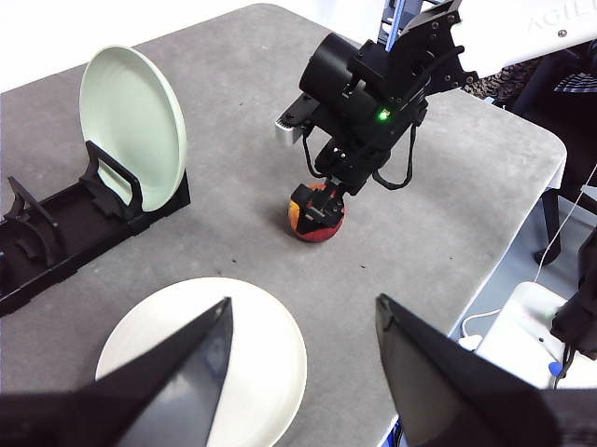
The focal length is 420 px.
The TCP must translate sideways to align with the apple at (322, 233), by 2.1 cm right.
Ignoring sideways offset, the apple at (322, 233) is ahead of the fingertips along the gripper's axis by 38.3 cm.
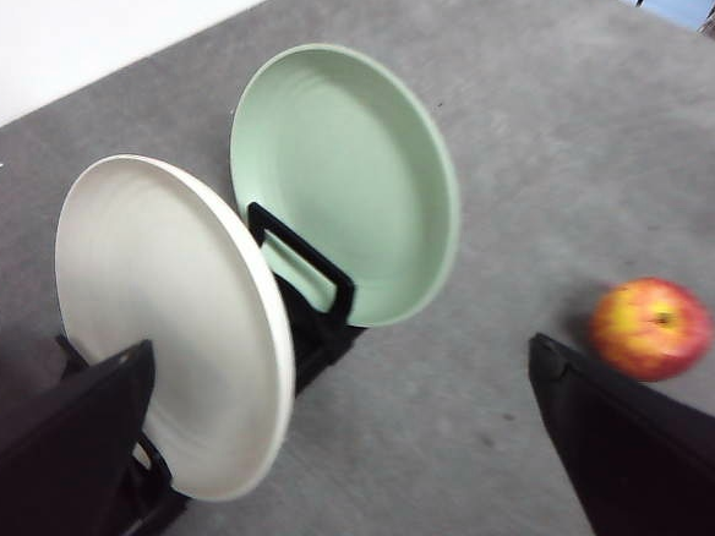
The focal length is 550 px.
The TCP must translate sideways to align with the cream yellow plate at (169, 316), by 10.6 cm left.
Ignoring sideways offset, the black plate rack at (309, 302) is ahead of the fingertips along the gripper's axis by 26.7 cm.
